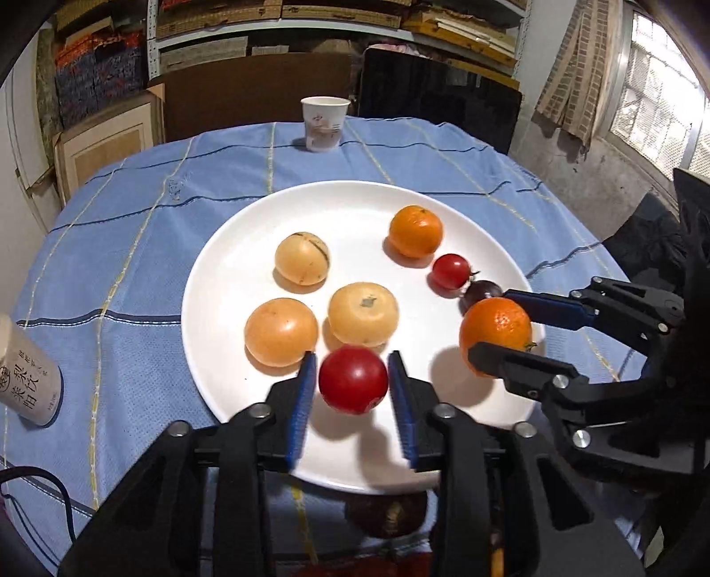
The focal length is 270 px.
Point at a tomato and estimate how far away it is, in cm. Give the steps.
Pixel: (353, 375)
Edge pixels: (349, 413), (357, 346)
Size in the image = √((357 - 349)² + (413 - 346)²) = 67 px
Physical size ≈ 2.7 cm
Depth = focal length × physical size / size in the image = 270 × 2.7 / 67 = 10.9 cm
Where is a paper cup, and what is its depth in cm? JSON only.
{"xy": [324, 113], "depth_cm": 33.0}
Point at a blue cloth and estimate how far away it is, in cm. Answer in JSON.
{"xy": [127, 241], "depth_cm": 22.3}
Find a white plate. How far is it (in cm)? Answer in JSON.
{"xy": [349, 453], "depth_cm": 12.6}
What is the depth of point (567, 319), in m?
0.119
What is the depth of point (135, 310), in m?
0.175
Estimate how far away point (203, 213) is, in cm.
25.8
